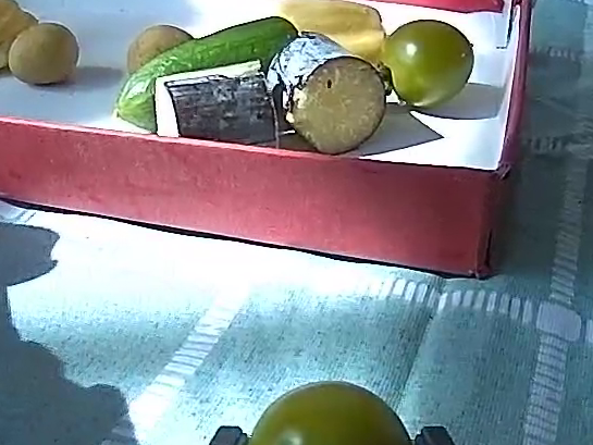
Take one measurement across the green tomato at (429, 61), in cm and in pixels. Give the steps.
Actual span ≈ 3.3 cm
Opposite edges: (429, 20), (429, 107)
Span in the image = 107 − 20 = 87 px
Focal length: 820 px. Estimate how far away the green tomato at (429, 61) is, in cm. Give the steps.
Depth = focal length × actual span / span in the image = 820 × 3.3 / 87 = 31.1 cm
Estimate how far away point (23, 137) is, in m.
0.233
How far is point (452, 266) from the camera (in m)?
0.226
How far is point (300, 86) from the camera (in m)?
0.265
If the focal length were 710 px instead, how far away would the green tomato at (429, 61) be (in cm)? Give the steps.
Depth = focal length × actual span / span in the image = 710 × 3.3 / 87 = 26.9 cm
